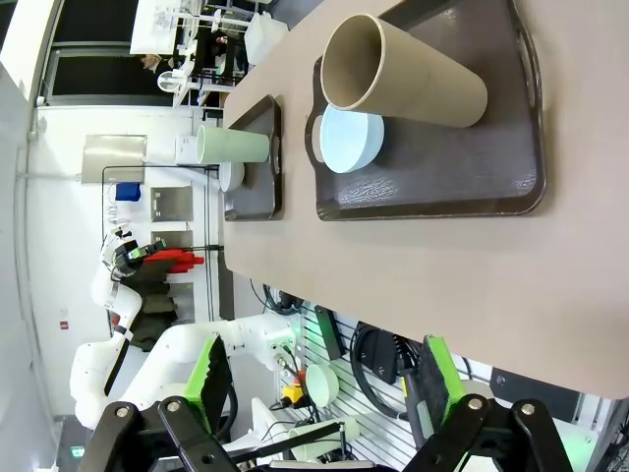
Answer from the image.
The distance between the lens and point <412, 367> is 61cm.
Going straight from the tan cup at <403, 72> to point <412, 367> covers 52cm.
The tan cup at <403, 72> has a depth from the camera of 25cm.
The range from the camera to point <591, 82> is 23cm.
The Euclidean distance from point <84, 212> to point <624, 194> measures 443cm.
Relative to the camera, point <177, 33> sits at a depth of 284cm.
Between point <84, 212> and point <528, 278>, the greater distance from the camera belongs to point <84, 212>.
